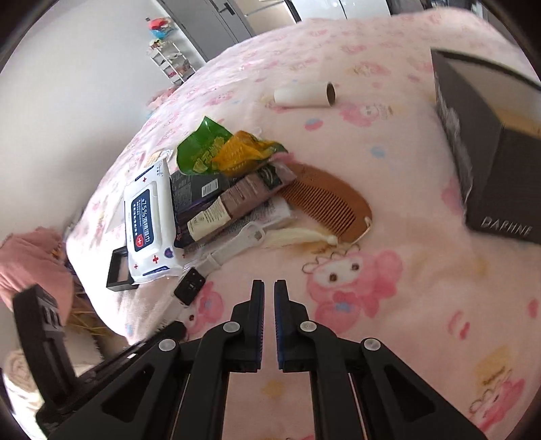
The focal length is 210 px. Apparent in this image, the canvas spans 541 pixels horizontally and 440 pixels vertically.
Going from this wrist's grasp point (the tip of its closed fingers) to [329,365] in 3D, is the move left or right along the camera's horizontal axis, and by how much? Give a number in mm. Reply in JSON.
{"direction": "right", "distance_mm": 19}

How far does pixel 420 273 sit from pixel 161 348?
17.8 centimetres

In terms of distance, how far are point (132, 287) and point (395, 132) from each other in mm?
414

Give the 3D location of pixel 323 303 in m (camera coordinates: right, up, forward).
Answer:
(0.045, -0.057, 0.157)

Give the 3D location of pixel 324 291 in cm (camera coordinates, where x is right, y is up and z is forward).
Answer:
(4.6, -4.9, 16.1)

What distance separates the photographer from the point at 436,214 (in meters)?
0.15

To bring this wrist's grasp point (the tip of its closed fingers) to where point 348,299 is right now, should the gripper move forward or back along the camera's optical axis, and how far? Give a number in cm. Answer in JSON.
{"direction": "forward", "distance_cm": 2.1}

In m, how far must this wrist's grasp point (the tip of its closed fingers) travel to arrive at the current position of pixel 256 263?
0.07

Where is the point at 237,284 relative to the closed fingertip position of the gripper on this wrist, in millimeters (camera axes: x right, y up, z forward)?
(-30, -15, 68)

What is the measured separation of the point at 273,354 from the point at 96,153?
2.33 meters

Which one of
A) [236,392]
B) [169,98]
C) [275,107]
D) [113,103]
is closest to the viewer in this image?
[236,392]

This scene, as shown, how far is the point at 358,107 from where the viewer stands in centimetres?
25.3

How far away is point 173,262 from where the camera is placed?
0.736ft

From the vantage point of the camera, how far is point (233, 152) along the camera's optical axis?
0.22 m

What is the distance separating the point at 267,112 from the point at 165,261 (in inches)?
11.71

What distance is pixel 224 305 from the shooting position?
0.19 m

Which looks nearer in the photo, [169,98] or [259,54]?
[259,54]

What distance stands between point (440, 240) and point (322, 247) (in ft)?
0.37

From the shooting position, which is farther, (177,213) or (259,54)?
(259,54)

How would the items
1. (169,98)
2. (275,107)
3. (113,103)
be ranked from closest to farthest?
(275,107), (169,98), (113,103)

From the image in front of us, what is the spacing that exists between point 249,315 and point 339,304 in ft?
0.31

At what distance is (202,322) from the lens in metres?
0.19

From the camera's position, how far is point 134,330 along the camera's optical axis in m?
0.21

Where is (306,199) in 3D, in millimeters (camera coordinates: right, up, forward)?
(39, 32, 208)

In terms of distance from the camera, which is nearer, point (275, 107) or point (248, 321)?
point (248, 321)

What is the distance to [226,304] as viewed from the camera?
0.19 m

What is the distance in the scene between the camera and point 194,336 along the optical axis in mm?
181
